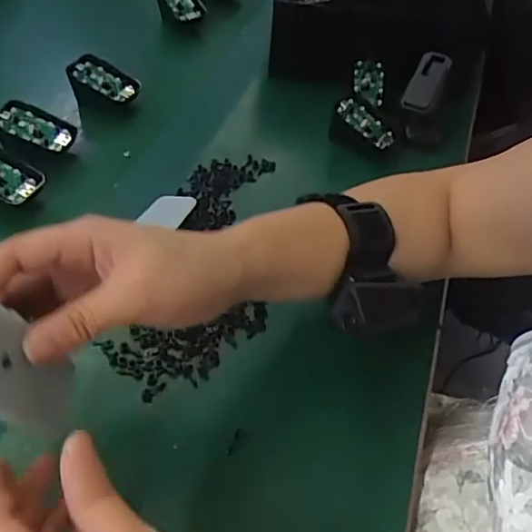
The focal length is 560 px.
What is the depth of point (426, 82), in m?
0.556
